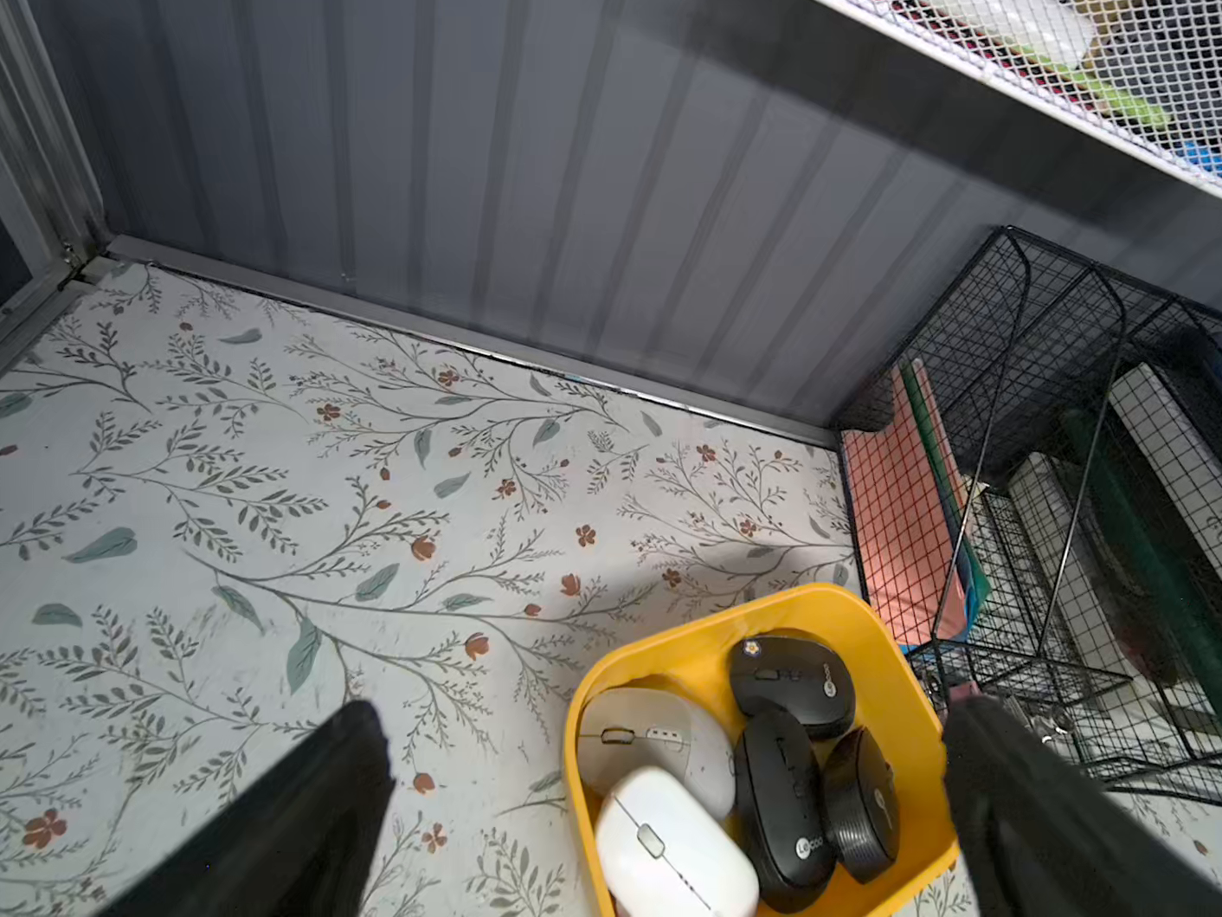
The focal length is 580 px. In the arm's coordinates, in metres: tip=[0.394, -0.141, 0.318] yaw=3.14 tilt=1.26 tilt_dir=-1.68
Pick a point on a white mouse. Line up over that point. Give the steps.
White mouse: at (675, 868)
Spot straight below the gripper: (476, 914)
Gap right in the image ≈ 0.092 m
Gap up in the image ≈ 0.015 m
Image right, in the arm's axes = (cos(yaw), sin(yaw)) = (cos(3.14), sin(3.14)) = (-1.000, 0.002)
Image up, in the arm's axes = (-sin(yaw), cos(yaw)) = (-0.002, -1.000)
Move = gap right * image right + gap up * image up = 0.092 * (-1.000, 0.002) + 0.015 * (-0.002, -1.000) = (-0.092, -0.015) m
Target = tip + move = (0.394, -0.141) + (-0.092, -0.015) = (0.302, -0.156) m
Length of the move = sqrt((-0.092)^2 + (-0.015)^2) = 0.093 m
Already lined up (within 0.02 m)? 0.093 >= 0.02, so no
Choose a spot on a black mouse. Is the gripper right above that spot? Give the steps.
Black mouse: at (791, 676)
Spot straight below the gripper: (476, 914)
Gap right in the image ≈ 0.186 m
Gap up in the image ≈ 0.121 m
Image right, in the arm's axes = (cos(yaw), sin(yaw)) = (cos(3.14), sin(3.14)) = (-1.000, 0.002)
Image up, in the arm's axes = (-sin(yaw), cos(yaw)) = (-0.002, -1.000)
Move = gap right * image right + gap up * image up = 0.186 * (-1.000, 0.002) + 0.121 * (-0.002, -1.000) = (-0.186, -0.121) m
Target = tip + move = (0.394, -0.141) + (-0.186, -0.121) = (0.208, -0.262) m
Length of the move = sqrt((-0.186)^2 + (-0.121)^2) = 0.222 m
Lined up (within 0.02 m)? 0.222 >= 0.02, so no
